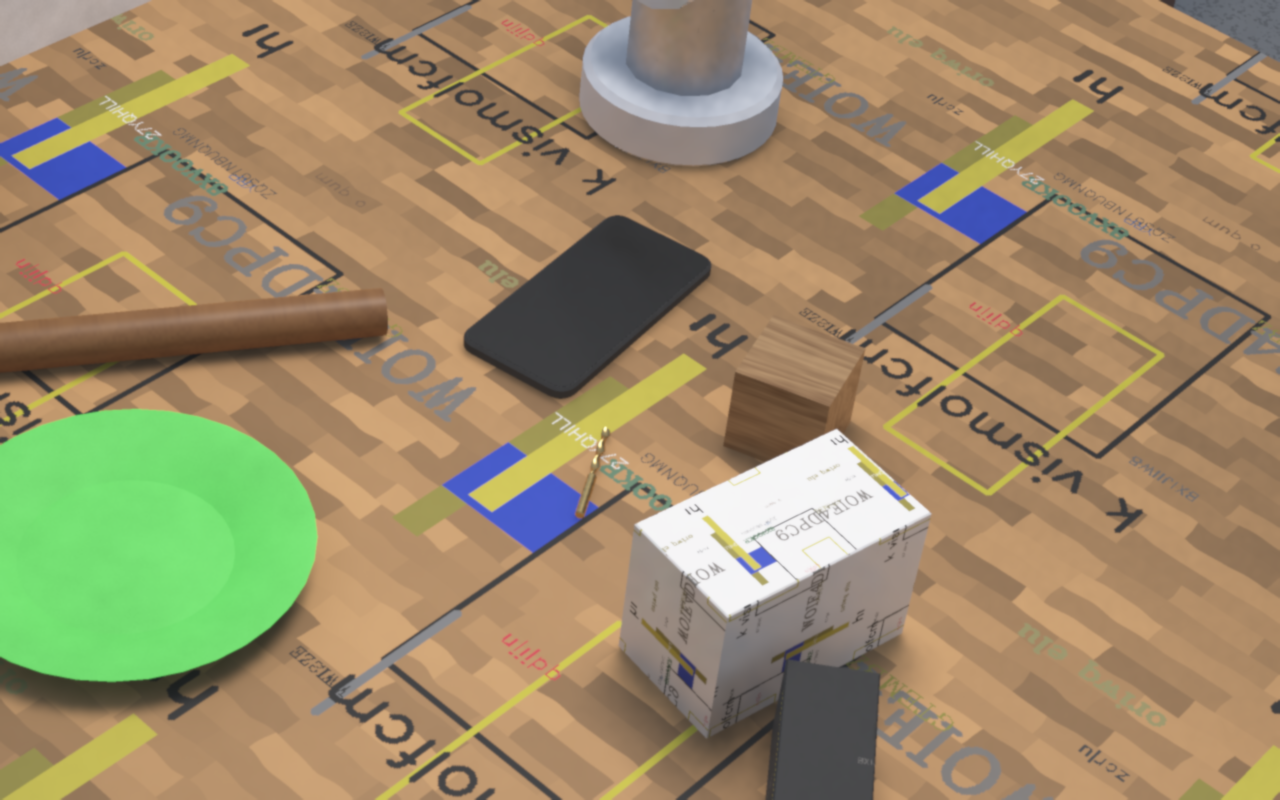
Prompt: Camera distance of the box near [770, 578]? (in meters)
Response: 1.03m

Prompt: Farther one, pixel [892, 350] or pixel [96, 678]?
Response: pixel [892, 350]

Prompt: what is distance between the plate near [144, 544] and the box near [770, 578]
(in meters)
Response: 0.30m

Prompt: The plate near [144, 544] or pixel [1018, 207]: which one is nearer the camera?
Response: the plate near [144, 544]

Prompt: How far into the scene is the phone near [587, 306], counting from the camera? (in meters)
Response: 1.27m

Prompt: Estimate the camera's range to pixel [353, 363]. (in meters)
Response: 1.23m

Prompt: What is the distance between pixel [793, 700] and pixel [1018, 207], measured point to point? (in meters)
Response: 0.46m

